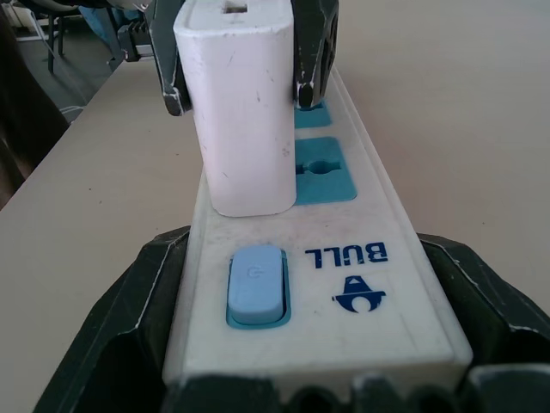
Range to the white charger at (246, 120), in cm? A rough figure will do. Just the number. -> 7
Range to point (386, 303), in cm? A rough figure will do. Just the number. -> 7
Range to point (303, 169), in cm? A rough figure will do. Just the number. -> 10
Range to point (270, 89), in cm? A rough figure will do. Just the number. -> 7
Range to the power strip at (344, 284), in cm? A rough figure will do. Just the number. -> 7
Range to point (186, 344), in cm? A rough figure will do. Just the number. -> 6
